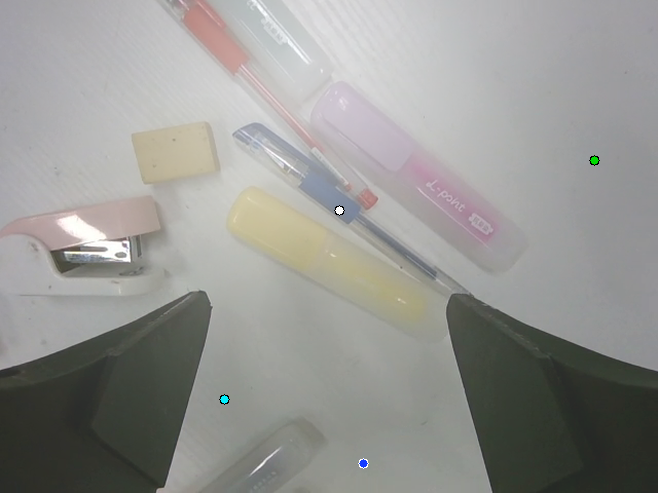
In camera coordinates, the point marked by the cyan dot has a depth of 20.7 cm.
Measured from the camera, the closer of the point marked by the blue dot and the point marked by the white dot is the point marked by the white dot.
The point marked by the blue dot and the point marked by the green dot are 19.5 cm apart.
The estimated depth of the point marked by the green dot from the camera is 19.4 cm.
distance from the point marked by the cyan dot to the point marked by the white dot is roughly 11.4 cm
